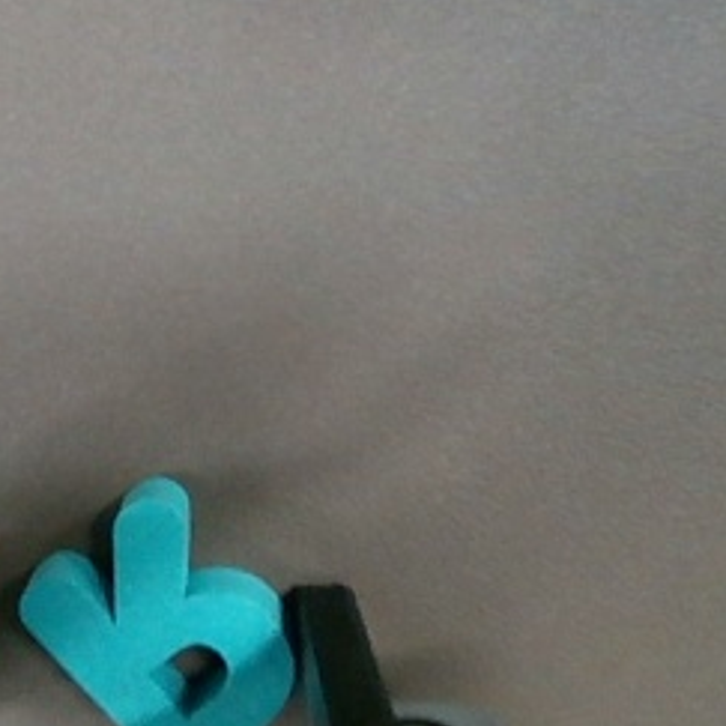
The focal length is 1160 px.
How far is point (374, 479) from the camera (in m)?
0.152
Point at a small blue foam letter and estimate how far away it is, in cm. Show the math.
Position in the image: (123, 646)
Edge pixels: (92, 701), (234, 572)
Size in pixels = √((234 − 92)² + (701 − 572)²) = 192 px
Actual size ≈ 2.5 cm
Depth = focal length × actual size / size in pixels = 1160 × 2.5 / 192 = 15.1 cm
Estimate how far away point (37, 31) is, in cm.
14.6
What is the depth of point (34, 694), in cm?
16.0
